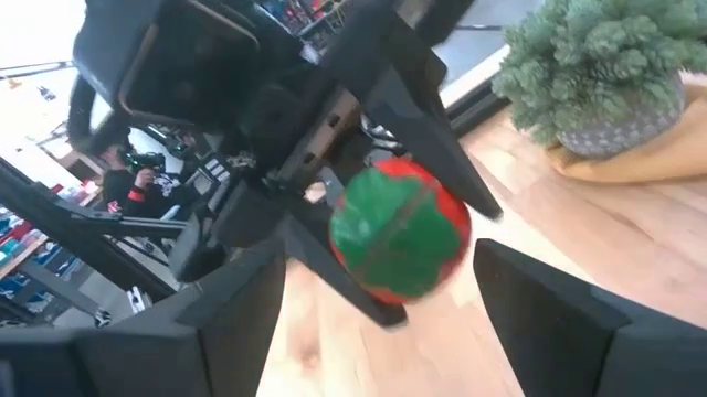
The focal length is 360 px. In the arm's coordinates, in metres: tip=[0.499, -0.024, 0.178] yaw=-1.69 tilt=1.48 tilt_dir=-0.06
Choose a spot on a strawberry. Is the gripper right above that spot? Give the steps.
Strawberry: pixel (400, 227)
Spot straight below the gripper: (386, 255)
Error right in the image ≈ 0.010 m
Error up in the image ≈ -0.004 m
Image right, in the arm's axes = (cos(yaw), sin(yaw)) = (cos(-1.69), sin(-1.69)) = (-0.119, -0.993)
Image up, in the arm's axes = (-sin(yaw), cos(yaw)) = (0.993, -0.119)
Move = error right × image right + error up × image up = 0.010 × (-0.119, -0.993) + (-0.004) × (0.993, -0.119) = (-0.005, -0.009) m
New position = tip + move = (0.499, -0.024) + (-0.005, -0.009) = (0.494, -0.033) m
Length of the move = √((-0.005)² + (-0.009)²) = 0.010 m
Lined up (within 0.02 m)? 0.010 < 0.02, so yes
